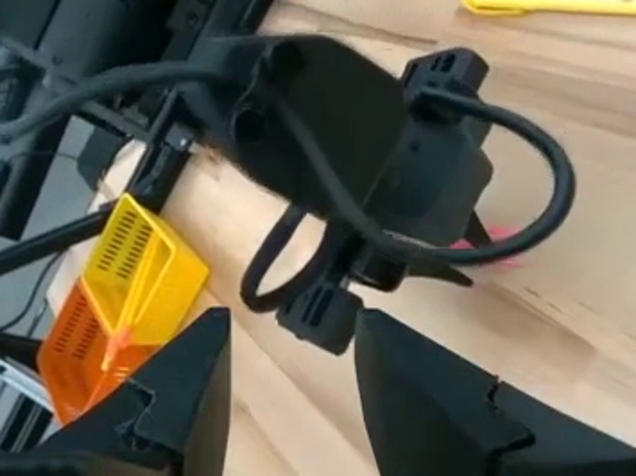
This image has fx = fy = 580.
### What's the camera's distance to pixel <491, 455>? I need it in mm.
63 mm

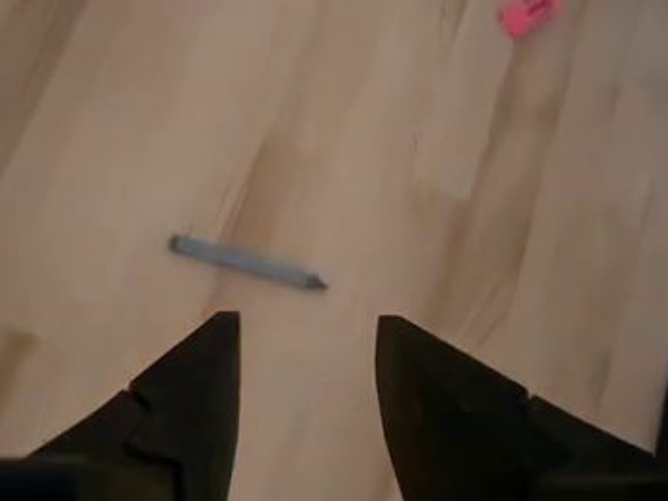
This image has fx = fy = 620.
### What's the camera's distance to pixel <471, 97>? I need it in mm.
397 mm

